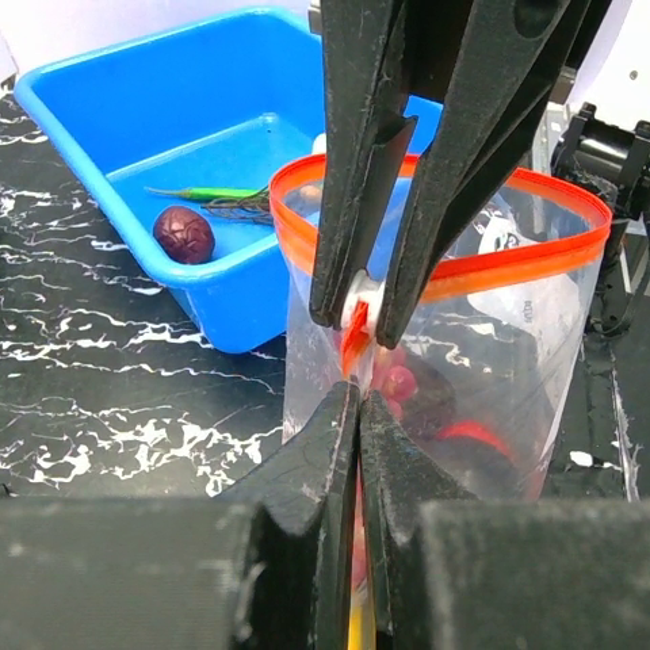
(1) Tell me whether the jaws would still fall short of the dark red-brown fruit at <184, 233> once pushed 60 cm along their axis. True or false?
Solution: false
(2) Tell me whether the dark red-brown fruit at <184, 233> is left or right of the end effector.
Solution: left
